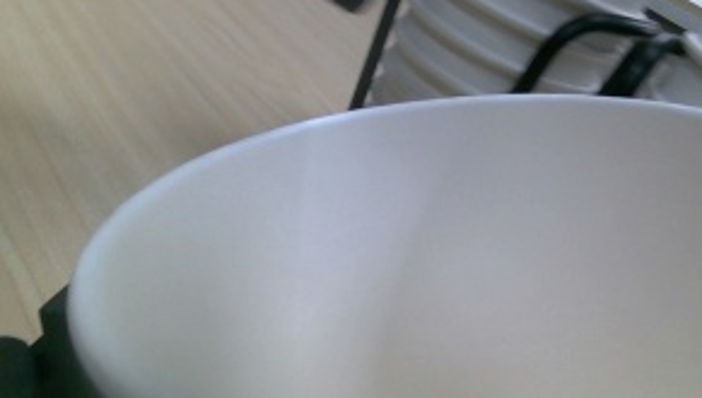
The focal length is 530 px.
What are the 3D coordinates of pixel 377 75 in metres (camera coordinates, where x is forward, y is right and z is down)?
(0.227, 0.012, -0.053)

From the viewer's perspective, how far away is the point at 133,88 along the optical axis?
26.4cm

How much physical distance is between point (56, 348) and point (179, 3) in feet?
1.086

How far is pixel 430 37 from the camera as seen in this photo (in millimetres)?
189

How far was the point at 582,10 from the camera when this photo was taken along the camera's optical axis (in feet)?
0.533

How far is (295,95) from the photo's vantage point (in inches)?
12.45

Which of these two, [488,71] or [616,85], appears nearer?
[616,85]

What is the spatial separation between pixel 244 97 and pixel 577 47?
0.184 m

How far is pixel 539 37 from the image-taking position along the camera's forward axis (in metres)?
0.167

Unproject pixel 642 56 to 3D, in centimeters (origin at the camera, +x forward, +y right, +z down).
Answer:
(14.8, 8.7, -4.2)

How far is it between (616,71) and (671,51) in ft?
0.052

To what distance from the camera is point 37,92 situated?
0.237m

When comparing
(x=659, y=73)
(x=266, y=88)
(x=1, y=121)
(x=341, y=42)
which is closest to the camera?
(x=659, y=73)

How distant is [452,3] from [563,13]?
38 mm

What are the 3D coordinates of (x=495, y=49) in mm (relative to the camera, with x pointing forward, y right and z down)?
(174, 49, -51)

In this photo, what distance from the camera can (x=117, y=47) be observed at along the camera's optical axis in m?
0.288

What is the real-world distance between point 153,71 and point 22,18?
6.9cm

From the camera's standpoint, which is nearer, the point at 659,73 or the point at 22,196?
the point at 659,73

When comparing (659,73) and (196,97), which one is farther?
(196,97)

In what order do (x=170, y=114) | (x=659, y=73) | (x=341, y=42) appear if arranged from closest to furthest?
(x=659, y=73) < (x=170, y=114) < (x=341, y=42)

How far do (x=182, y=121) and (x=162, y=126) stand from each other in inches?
0.44

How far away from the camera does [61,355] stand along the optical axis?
7.1 cm

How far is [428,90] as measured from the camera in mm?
193
